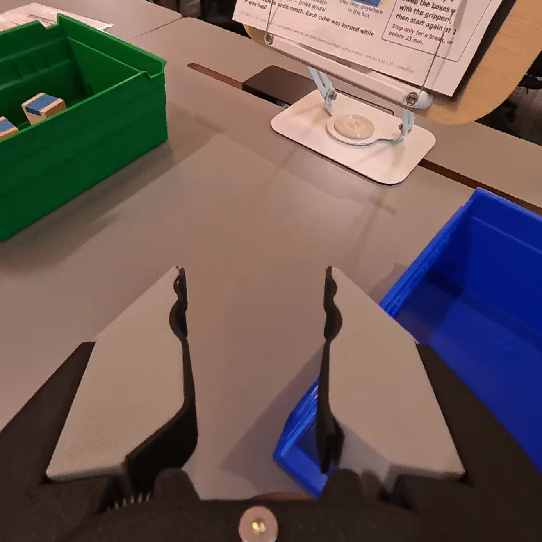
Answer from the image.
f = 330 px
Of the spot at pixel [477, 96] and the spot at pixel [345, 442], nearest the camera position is the spot at pixel [345, 442].
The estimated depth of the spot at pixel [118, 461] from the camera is 2.3 inches.
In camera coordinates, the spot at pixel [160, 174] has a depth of 18.0 inches.
